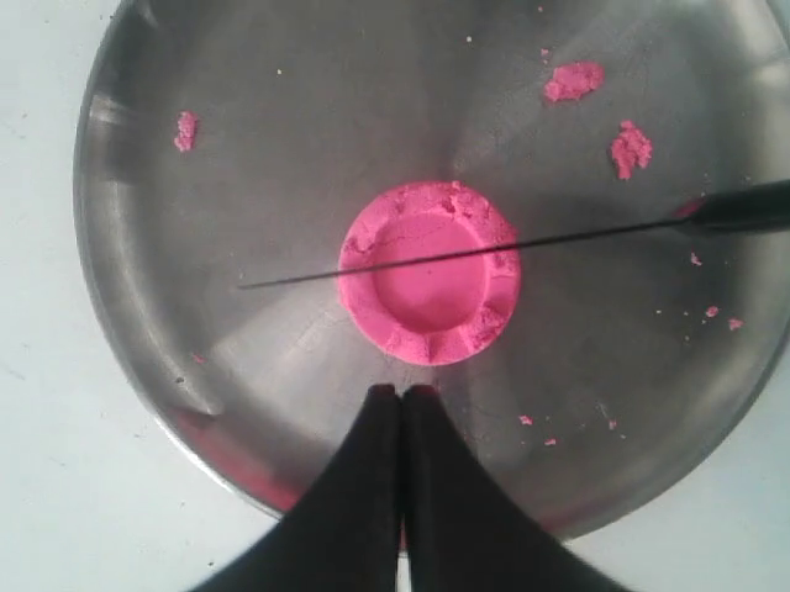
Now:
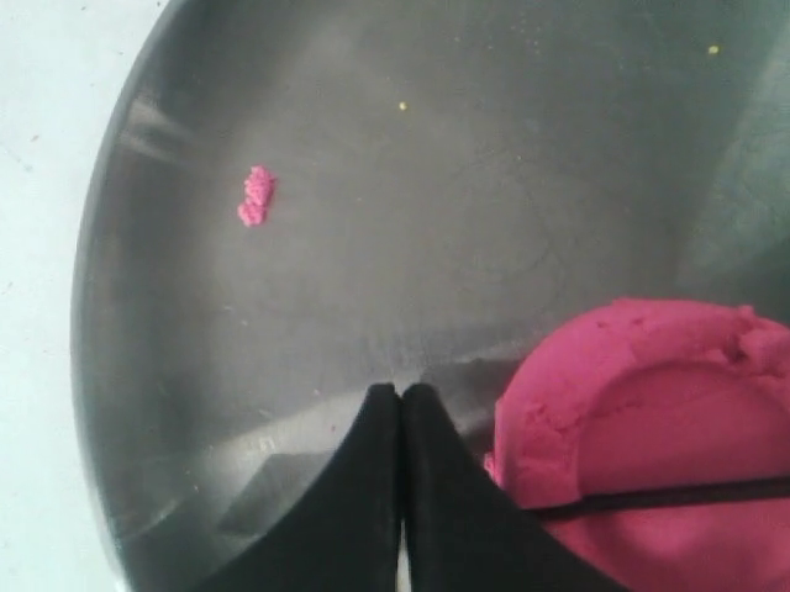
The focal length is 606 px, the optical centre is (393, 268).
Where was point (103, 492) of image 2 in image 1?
[103, 334]
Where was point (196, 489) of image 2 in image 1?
[163, 328]
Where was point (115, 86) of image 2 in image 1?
[80, 70]
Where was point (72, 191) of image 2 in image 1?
[57, 144]
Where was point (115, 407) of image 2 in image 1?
[105, 283]
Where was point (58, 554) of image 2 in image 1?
[76, 376]
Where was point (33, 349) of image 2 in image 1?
[44, 251]
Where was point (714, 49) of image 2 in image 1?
[467, 42]
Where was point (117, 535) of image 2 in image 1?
[116, 358]
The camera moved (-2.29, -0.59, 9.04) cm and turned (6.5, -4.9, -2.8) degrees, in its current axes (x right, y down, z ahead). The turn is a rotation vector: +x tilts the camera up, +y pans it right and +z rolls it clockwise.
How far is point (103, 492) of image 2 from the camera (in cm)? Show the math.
Match in image 1: (103, 334)
Lens distortion: small
With the camera's turn undone = (103, 334) rotated by (-6.5, 4.9, 2.8) degrees = (156, 388)
Shift in y = 388 - 492 = -104 px
Pixels from centre = 388 - 268 = 120 px
Depth = (focal length × move down - pixels from centre × move ahead) / shift = (606 × (-0.59) - 120 × 9.04) / (-104) = (-357.54 - 1084.8) / (-104) = -1442.34 / (-104) = 13.9 cm
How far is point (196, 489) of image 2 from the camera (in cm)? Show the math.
Match in image 1: (163, 328)
Lens distortion: small
With the camera's turn undone = (163, 328) rotated by (-6.5, 4.9, 2.8) degrees = (213, 386)
Shift in y = 386 - 489 = -103 px
Pixels from centre = 386 - 268 = 118 px
Depth = (focal length × move down - pixels from centre × move ahead) / shift = (606 × (-0.59) - 118 × 9.04) / (-103) = (-357.54 - 1066.72) / (-103) = -1424.26 / (-103) = 13.8 cm
